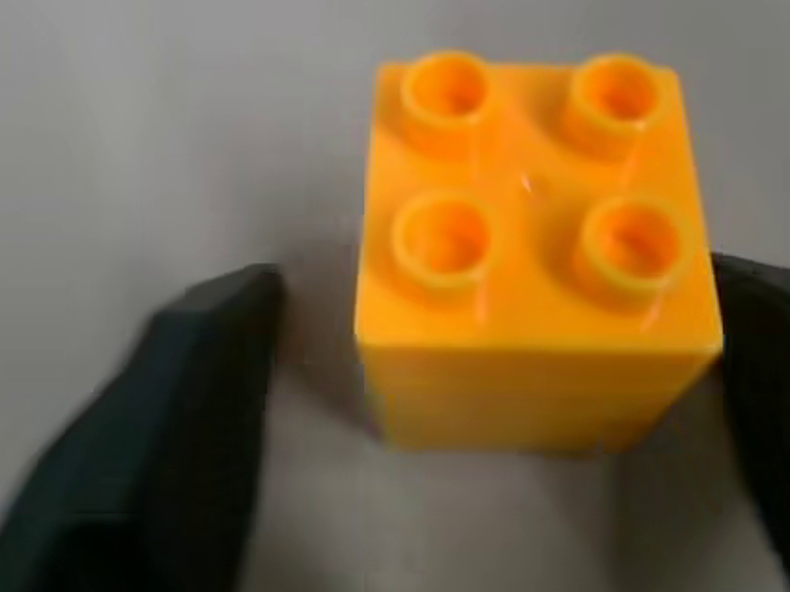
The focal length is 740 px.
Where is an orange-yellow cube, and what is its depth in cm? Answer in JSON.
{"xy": [538, 310], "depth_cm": 6.8}
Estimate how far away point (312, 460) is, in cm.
9.1
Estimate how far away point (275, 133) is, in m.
0.116
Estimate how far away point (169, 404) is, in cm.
6.6
